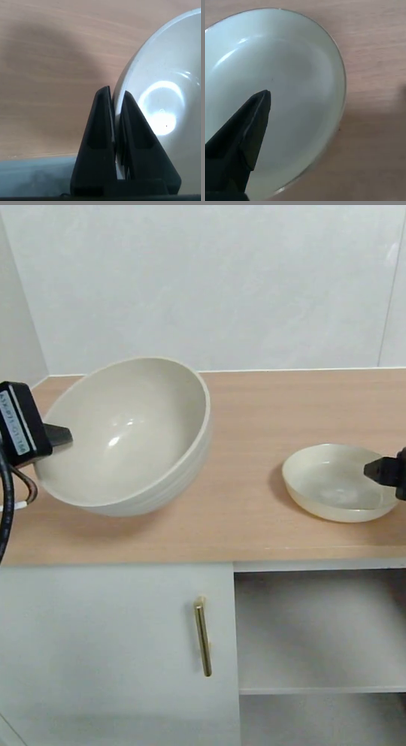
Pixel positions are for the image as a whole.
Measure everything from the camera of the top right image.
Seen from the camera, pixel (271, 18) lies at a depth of 172 millimeters.
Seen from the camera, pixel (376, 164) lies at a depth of 125 millimeters.
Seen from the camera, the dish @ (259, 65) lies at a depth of 184 millimeters.
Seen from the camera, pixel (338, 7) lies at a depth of 190 millimeters.
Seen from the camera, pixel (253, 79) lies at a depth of 180 millimeters.
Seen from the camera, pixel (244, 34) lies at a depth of 178 millimeters.
